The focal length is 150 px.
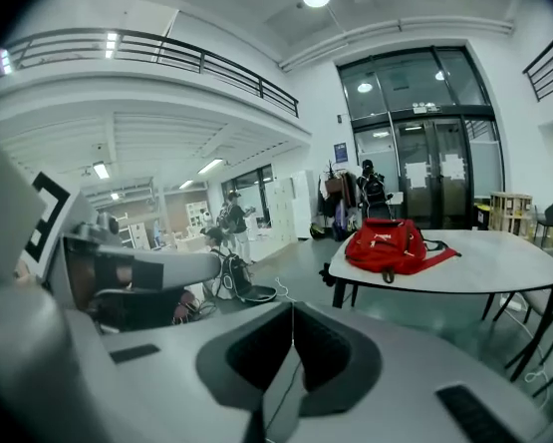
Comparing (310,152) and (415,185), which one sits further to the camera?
(310,152)

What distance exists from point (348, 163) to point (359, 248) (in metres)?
3.071

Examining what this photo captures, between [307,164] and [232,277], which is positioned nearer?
[232,277]

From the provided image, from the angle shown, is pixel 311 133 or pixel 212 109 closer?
pixel 212 109

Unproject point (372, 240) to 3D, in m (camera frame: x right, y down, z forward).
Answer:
(0.444, 0.088, 0.618)

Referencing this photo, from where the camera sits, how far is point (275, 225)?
422.7 centimetres

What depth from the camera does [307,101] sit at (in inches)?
130.96

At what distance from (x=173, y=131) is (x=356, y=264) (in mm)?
3374

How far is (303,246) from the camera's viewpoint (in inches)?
126.08

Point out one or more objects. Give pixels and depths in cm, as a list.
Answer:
- red bag (394,245): 54.6 cm

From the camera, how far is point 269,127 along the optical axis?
250.5cm

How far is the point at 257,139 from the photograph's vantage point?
3.523 m

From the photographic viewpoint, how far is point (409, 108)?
2121mm

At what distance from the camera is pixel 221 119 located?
6.676 feet

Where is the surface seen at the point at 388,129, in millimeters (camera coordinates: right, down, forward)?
(2424, -2098, 2554)

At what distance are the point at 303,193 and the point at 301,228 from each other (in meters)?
0.880

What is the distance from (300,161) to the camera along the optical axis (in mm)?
3814

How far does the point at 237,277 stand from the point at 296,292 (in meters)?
0.687
